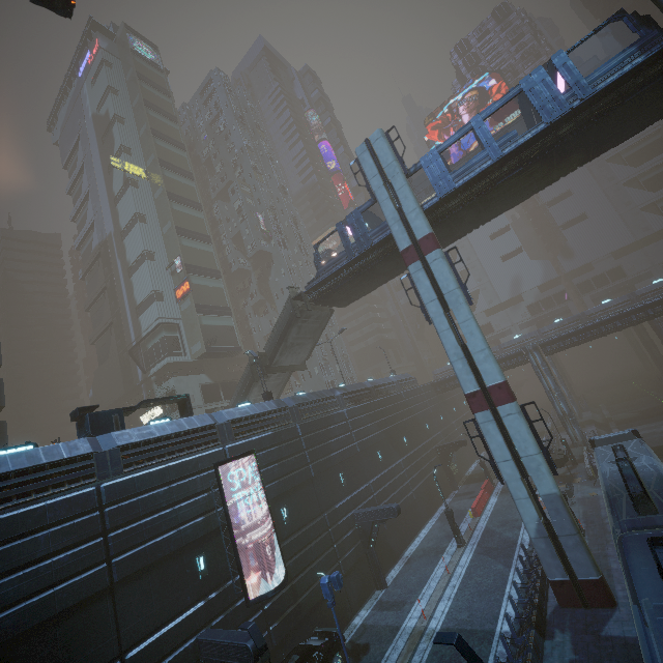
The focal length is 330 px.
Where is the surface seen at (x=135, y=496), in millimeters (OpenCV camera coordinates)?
(-8480, 7138, 14320)

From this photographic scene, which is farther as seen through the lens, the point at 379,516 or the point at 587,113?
the point at 379,516

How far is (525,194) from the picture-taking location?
20.8 meters

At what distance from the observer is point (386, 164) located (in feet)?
67.8

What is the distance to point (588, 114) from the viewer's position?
16.0 meters

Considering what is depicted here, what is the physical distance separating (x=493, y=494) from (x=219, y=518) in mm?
26773

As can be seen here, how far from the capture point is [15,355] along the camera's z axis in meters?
73.1

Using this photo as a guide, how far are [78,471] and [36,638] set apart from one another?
5.08 metres

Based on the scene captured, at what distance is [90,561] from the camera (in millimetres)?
12227

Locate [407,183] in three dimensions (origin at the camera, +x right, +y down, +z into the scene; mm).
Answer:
(4597, -8913, 20016)

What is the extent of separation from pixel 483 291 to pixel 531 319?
12.2 metres

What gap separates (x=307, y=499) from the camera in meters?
21.3

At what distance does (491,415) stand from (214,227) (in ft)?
202

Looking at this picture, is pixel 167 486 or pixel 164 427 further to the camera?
pixel 164 427

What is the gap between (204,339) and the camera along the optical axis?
41.2 meters

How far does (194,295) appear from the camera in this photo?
141 feet

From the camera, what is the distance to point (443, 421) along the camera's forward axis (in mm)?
44125

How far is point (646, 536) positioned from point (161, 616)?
17.6 metres

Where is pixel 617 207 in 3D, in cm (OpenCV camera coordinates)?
(5649, -2441, 6538)

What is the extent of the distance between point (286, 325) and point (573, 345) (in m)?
32.3

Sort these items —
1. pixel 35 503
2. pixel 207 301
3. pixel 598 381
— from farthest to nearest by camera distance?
pixel 598 381, pixel 207 301, pixel 35 503

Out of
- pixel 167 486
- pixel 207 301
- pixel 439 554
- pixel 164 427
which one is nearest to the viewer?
pixel 167 486

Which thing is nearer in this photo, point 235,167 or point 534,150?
point 534,150
